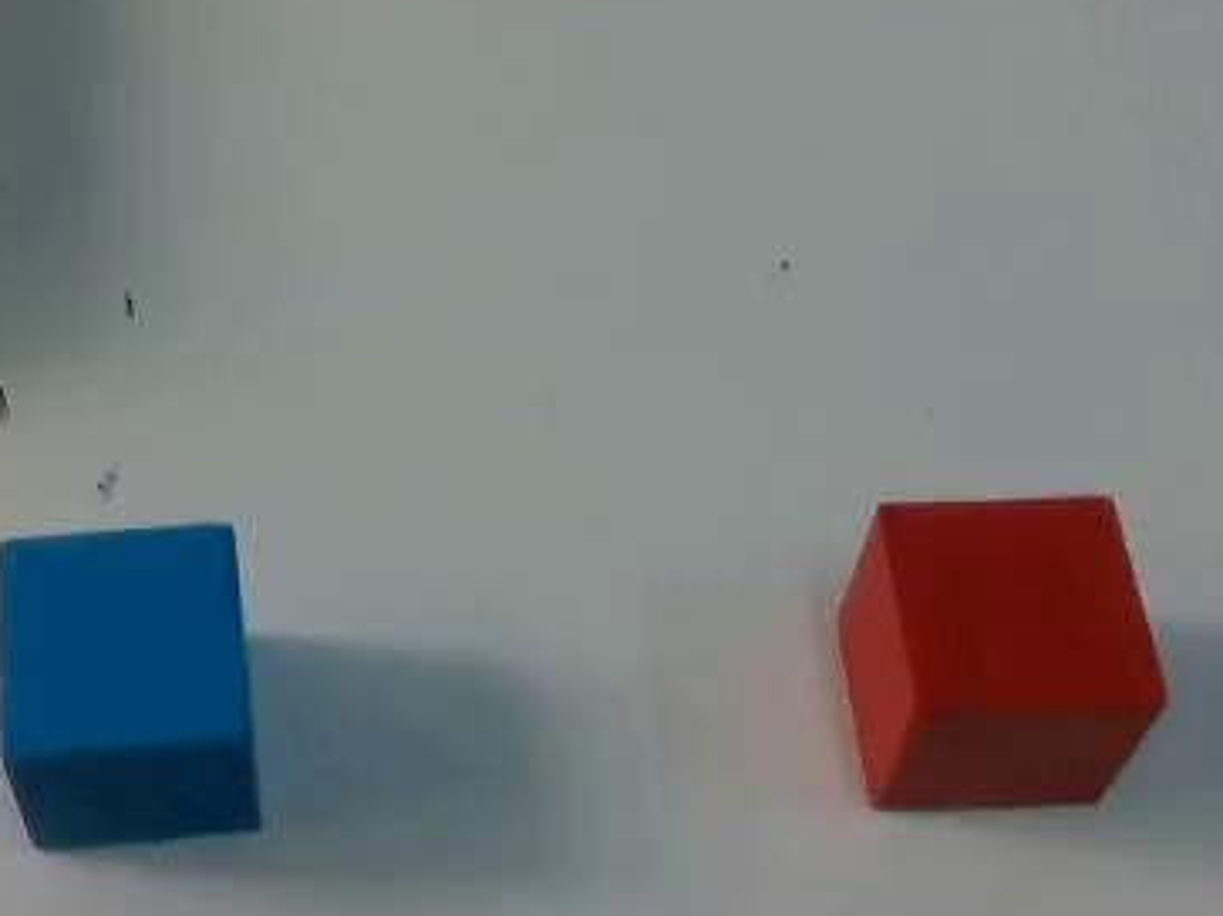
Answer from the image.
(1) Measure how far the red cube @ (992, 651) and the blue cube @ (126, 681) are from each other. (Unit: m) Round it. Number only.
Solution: 0.17
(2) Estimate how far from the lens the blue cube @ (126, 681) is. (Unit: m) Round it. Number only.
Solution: 0.41
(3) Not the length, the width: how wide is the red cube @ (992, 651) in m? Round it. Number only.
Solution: 0.07
